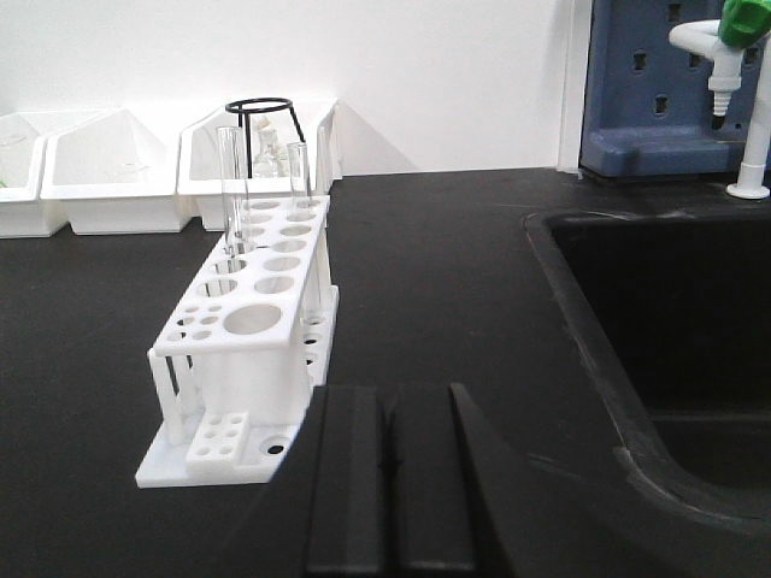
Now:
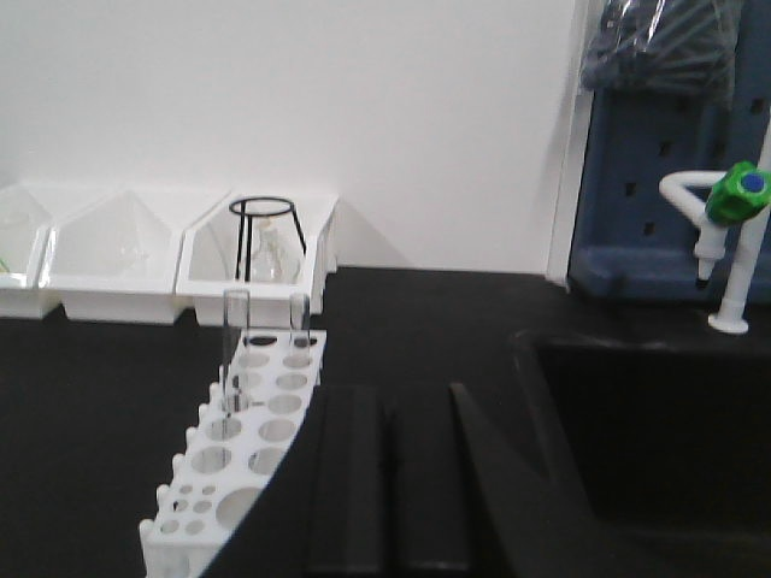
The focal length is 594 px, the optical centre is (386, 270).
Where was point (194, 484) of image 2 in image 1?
[200, 305]
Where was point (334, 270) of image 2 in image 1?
[339, 178]
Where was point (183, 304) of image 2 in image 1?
[189, 212]
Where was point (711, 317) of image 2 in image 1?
[730, 186]
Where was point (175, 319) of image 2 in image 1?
[181, 227]
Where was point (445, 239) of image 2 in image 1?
[450, 137]
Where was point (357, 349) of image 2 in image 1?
[366, 238]
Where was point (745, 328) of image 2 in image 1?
[766, 193]
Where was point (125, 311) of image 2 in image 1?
[130, 219]
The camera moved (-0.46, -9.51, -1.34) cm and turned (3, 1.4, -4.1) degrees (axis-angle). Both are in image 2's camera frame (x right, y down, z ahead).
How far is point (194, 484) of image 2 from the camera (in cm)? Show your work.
In image 1: (200, 305)
Lens distortion: small
With the camera's turn undone = (200, 305) rotated by (-3, -1.4, 4.1) degrees = (180, 323)
Disparity in y = 323 - 484 = -161 px
Pixels from centre = 323 - 270 = 53 px
Depth = (focal length * move down - pixels from centre * move ahead) / disparity = (594 * (-9.51) - 53 * (-1.34)) / (-161) = (-5648.94 - (-71.02)) / (-161) = -5577.92 / (-161) = 34.6 cm
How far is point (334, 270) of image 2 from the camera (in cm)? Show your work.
In image 1: (339, 178)
Lens distortion: small
With the camera's turn undone = (339, 178) rotated by (-3, -1.4, 4.1) degrees = (330, 206)
Disparity in y = 206 - 270 = -64 px
Pixels from centre = 206 - 270 = -64 px
Depth = (focal length * move down - pixels from centre * move ahead) / disparity = (594 * (-9.51) - (-64) * (-1.34)) / (-64) = (-5648.94 - 85.76) / (-64) = -5734.7 / (-64) = 89.6 cm
